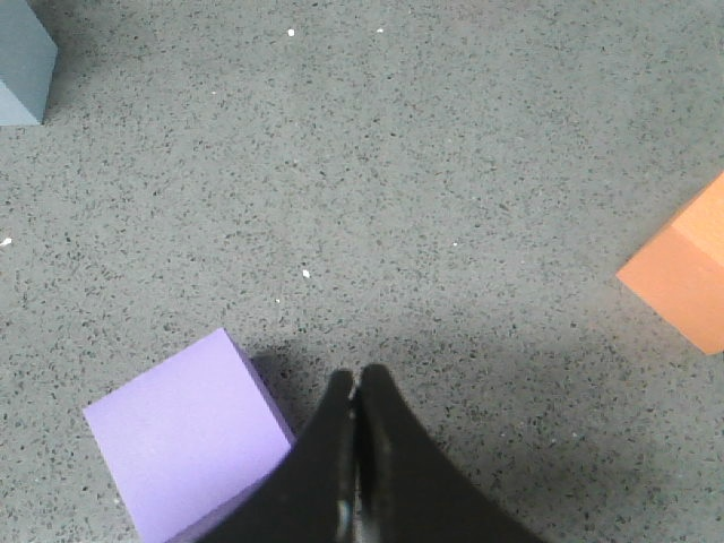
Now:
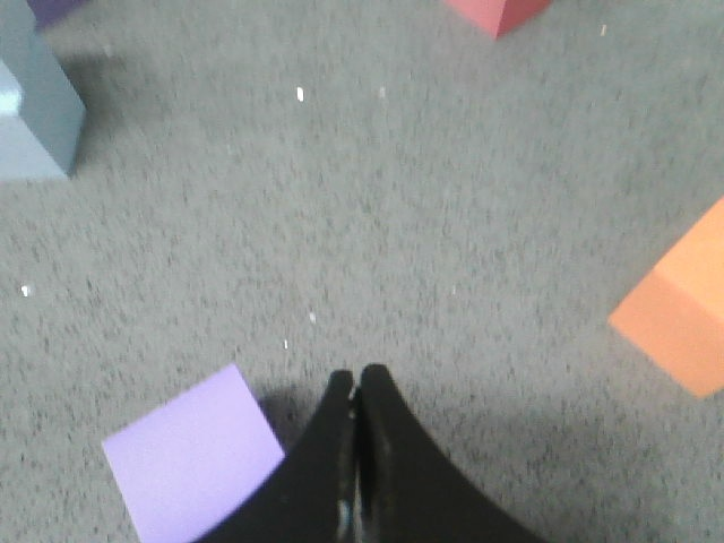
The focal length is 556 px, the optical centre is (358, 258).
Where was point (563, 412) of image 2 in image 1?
[567, 369]
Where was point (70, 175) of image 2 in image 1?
[43, 123]
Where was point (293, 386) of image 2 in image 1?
[286, 343]
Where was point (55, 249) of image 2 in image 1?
[32, 201]
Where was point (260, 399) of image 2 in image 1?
[252, 358]
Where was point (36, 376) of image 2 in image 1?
[16, 334]
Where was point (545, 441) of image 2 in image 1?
[548, 400]
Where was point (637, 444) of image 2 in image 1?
[643, 403]
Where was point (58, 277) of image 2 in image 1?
[35, 231]
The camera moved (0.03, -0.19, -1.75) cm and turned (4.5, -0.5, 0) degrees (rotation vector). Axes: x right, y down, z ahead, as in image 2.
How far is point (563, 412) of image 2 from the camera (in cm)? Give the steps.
Match in image 1: (567, 369)
Lens distortion: small
Without the rotation = (567, 369) rotated by (-4.5, 0.5, 0) degrees = (577, 416)
Parallax in x = 577 − 563 = 14 px
Pixels from centre = 577 − 358 = 219 px
Depth = (focal length × move right − pixels from centre × move ahead) / parallax = (556 × 0.03 − 219 × (-1.75)) / 14 = (16.68 − (-383.25)) / 14 = 399.93 / 14 = 28.6 cm
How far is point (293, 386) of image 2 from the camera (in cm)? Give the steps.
Match in image 1: (286, 343)
Lens distortion: small
Without the rotation = (286, 343) rotated by (-4.5, 0.5, 0) degrees = (290, 388)
Parallax in x = 290 − 293 = -3 px, too small to triangulate
Depth ≈ 29.9 cm
